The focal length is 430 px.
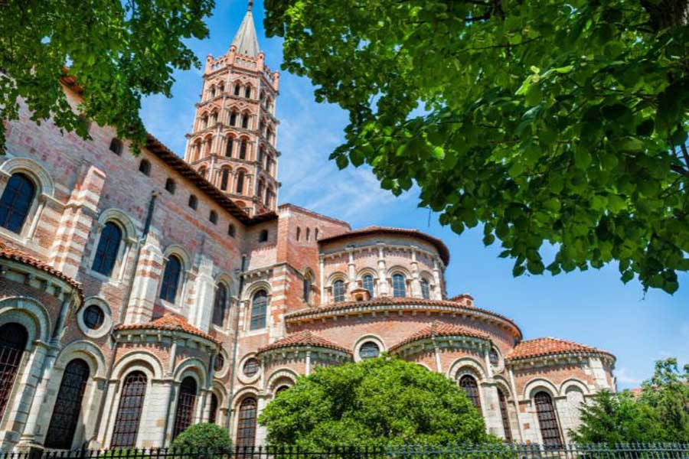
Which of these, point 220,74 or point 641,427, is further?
point 220,74

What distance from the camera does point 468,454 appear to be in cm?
995

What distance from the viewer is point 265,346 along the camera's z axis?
23.2m

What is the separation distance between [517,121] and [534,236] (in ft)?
5.26

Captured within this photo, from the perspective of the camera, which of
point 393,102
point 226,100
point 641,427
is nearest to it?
point 393,102

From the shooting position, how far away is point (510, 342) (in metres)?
24.0

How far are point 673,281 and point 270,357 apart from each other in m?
18.4

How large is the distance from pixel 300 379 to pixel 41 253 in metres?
11.5

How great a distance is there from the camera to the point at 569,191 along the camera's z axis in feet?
16.1

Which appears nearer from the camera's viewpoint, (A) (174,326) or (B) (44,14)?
(B) (44,14)

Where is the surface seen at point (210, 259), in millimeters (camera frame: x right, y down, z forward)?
(-8003, 1801, 25828)

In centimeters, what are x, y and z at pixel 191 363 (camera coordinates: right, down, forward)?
(-685, 603, 1945)

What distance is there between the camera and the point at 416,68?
5.32 meters

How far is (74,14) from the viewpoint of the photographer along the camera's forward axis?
25.4 feet

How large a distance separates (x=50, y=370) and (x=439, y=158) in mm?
15804

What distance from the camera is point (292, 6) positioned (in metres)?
7.75

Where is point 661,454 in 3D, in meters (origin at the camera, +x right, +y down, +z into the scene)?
(8.38, 5.95, 11.45)

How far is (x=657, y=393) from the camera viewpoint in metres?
33.2

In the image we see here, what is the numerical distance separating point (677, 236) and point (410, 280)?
23.6 metres

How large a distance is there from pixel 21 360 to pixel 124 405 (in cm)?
523

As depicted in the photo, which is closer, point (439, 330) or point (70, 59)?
point (70, 59)

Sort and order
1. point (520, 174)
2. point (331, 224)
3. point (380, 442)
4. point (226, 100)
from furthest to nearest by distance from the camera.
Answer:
1. point (226, 100)
2. point (331, 224)
3. point (380, 442)
4. point (520, 174)

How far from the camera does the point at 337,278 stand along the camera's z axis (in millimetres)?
29422
